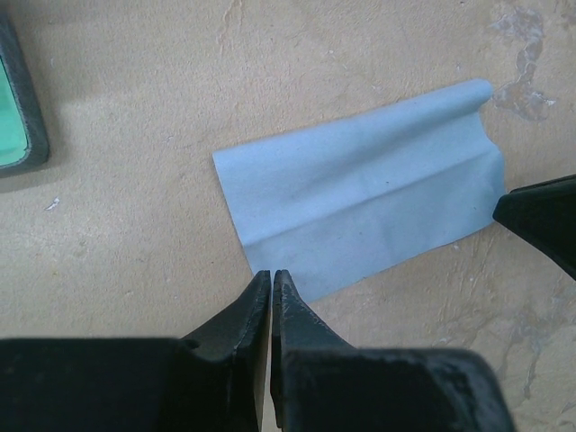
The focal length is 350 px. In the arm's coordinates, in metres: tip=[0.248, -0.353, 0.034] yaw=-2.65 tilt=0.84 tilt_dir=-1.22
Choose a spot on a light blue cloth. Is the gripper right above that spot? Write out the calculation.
Light blue cloth: pixel (335, 202)
Where the gripper would land: (268, 271)
Gap right in the image ≈ 0.031 m
Gap up in the image ≈ 0.033 m
Image right, in the arm's axes = (cos(yaw), sin(yaw)) = (cos(-2.65), sin(-2.65)) = (-0.882, -0.472)
Image up, in the arm's axes = (-sin(yaw), cos(yaw)) = (0.472, -0.882)
Move = gap right × image right + gap up × image up = 0.031 × (-0.882, -0.472) + 0.033 × (0.472, -0.882) = (-0.012, -0.044) m
New position = tip + move = (0.248, -0.353) + (-0.012, -0.044) = (0.236, -0.397) m
Distance to move = √((-0.012)² + (-0.044)²) = 0.046 m
Lined up (within 0.02 m)? 0.046 ≥ 0.02, so no
